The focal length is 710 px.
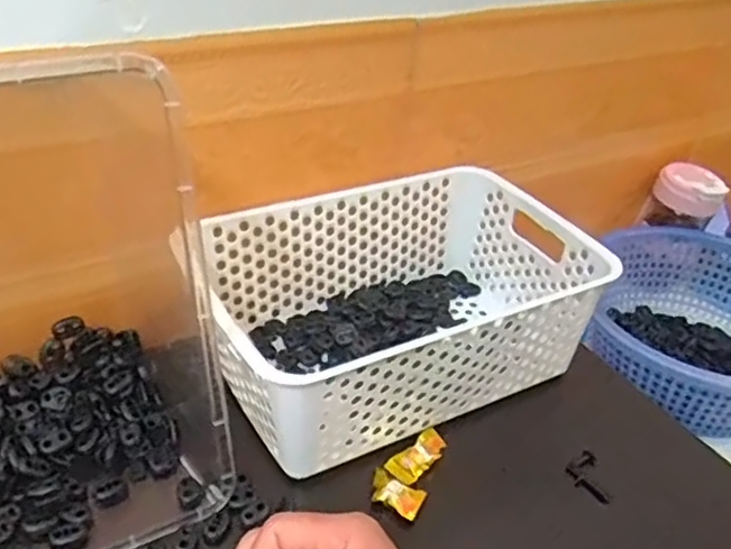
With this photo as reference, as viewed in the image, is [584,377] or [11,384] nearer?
[11,384]

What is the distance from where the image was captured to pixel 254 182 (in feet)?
1.901

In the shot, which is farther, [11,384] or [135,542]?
[11,384]

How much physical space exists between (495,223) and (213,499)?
1.185 ft

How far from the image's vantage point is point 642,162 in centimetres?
89.6

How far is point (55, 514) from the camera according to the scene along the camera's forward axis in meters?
0.455

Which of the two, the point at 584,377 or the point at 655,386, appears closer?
the point at 584,377

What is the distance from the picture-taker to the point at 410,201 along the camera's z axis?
66.6cm

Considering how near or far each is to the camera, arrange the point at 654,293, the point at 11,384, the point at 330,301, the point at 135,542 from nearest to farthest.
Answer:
1. the point at 135,542
2. the point at 11,384
3. the point at 330,301
4. the point at 654,293

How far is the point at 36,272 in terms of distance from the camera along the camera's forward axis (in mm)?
517

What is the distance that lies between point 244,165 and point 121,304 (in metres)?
0.142

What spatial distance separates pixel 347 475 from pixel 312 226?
22.0cm

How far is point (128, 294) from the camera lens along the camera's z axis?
1.770 ft

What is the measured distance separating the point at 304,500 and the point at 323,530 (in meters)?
0.165

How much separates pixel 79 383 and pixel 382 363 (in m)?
0.227

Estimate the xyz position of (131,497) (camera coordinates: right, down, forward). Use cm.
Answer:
(-15.8, 15.1, 48.2)

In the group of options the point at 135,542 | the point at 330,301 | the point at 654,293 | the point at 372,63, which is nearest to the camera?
the point at 135,542

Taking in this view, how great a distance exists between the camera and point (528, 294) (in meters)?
0.650

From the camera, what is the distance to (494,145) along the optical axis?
0.736 m

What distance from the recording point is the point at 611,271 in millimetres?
545

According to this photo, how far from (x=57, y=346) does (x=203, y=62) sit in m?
0.231

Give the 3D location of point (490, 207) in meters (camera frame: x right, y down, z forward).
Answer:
(0.119, -0.064, 0.678)

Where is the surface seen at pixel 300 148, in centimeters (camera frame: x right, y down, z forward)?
(-5.4, -10.4, 59.5)
